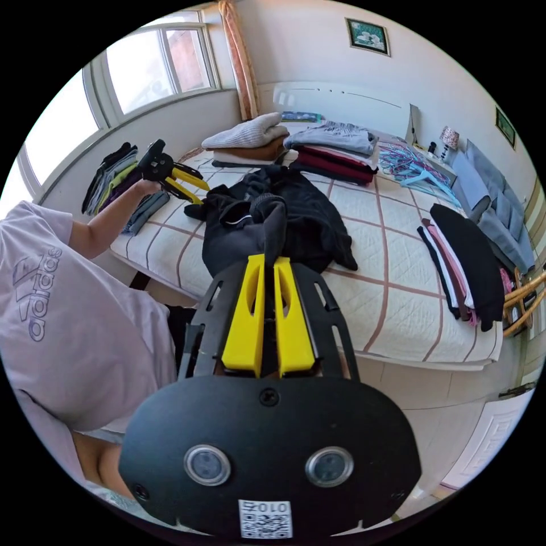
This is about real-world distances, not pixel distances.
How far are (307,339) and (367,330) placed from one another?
295 millimetres

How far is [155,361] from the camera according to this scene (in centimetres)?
25.7

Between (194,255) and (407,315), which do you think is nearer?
(407,315)

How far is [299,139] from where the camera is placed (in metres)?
0.418

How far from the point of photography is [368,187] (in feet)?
1.555

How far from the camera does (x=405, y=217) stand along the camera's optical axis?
390 millimetres

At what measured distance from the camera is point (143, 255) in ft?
1.499

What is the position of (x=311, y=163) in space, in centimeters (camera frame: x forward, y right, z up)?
(49.1, 14.6, 42.4)

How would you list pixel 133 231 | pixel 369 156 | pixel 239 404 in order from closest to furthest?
pixel 239 404 → pixel 369 156 → pixel 133 231

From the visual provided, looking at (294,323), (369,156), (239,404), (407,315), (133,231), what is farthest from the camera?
(133,231)

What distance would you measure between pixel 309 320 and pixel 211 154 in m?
1.120

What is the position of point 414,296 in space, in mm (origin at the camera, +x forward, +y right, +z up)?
(275, 324, -41)

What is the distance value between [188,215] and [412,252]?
671 mm

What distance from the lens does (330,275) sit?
32.5 centimetres

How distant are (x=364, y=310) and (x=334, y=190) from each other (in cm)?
40.8

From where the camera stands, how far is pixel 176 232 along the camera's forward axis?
1.460ft

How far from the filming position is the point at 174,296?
1010 mm

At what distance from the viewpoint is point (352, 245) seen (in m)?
0.354

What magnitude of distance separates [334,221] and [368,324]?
10.22 inches

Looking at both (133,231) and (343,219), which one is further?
(133,231)

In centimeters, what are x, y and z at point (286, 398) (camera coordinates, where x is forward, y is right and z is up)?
(4.4, 0.5, -4.0)

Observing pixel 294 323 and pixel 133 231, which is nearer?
pixel 294 323

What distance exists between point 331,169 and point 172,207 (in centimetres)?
62.5
